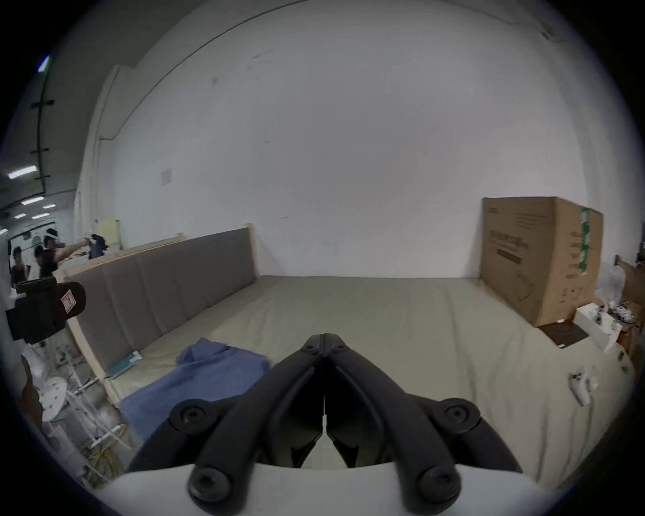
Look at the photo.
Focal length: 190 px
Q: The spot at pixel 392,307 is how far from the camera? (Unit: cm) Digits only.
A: 75.8
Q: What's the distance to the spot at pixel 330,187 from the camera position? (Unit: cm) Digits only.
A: 108.8
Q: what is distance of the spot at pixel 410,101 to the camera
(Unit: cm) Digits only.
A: 81.1
